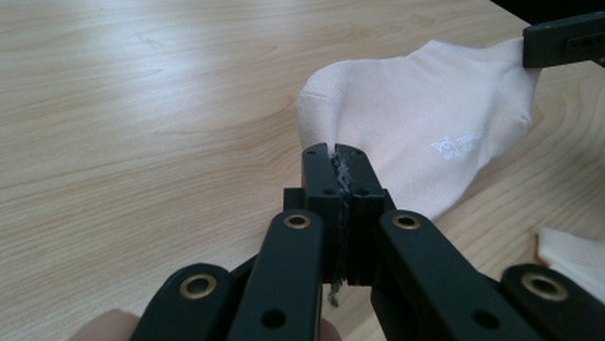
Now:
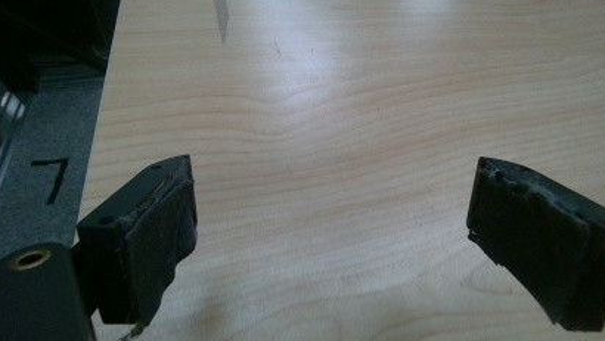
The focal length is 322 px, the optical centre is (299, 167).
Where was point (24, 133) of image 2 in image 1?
out of view
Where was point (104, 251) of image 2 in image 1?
on the gripper
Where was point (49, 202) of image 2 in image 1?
out of view
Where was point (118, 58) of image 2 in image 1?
out of view
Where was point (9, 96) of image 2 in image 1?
out of view
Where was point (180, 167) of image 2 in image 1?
on the gripper
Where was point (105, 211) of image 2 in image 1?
on the gripper
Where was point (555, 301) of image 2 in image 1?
on the gripper
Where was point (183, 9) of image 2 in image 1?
out of view
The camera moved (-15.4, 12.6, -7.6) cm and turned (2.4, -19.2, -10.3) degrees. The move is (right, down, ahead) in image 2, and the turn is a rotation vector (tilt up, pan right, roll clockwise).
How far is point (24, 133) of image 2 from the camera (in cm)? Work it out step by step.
Same point in image 1: out of view, so can't triangulate
Depth by eye ≈ 91.7 cm
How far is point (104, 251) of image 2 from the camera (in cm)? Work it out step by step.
Same point in image 1: it moves with the camera, so can't triangulate
Depth by eye ≈ 6.1 cm
